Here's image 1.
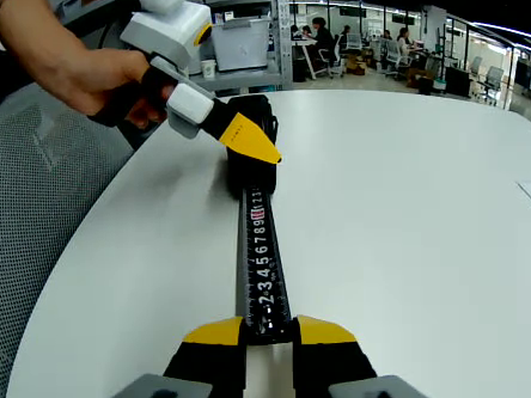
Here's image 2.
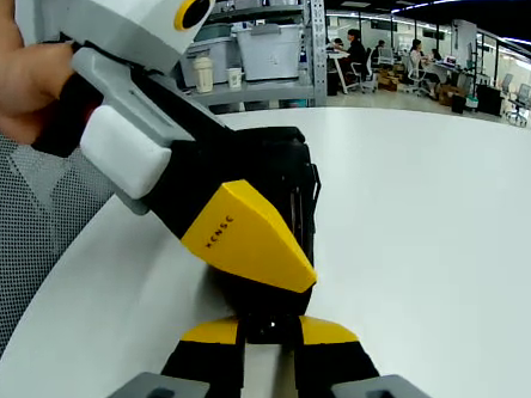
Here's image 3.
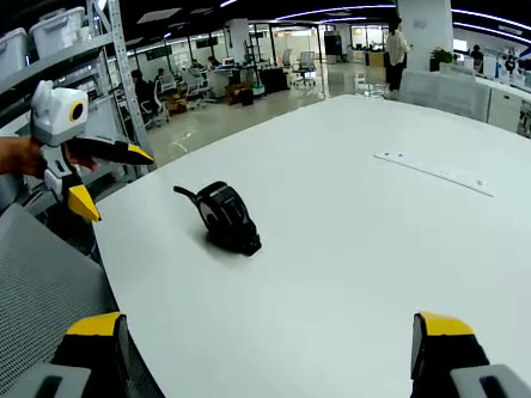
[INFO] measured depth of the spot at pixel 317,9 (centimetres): 486.4
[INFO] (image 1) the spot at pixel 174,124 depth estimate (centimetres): 20.5
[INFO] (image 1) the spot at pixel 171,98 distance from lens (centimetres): 17.8
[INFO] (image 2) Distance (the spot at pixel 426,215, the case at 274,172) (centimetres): 15.7
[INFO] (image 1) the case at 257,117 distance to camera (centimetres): 22.2
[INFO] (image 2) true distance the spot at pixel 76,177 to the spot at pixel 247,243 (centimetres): 27.0
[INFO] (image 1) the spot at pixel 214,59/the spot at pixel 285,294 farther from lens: spot at pixel 214,59
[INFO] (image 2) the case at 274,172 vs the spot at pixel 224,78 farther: spot at pixel 224,78
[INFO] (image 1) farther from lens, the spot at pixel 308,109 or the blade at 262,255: spot at pixel 308,109
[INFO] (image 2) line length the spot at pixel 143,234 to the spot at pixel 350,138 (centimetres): 28.6
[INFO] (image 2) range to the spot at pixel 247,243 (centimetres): 8.1
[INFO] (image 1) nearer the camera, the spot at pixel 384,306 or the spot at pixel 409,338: spot at pixel 409,338
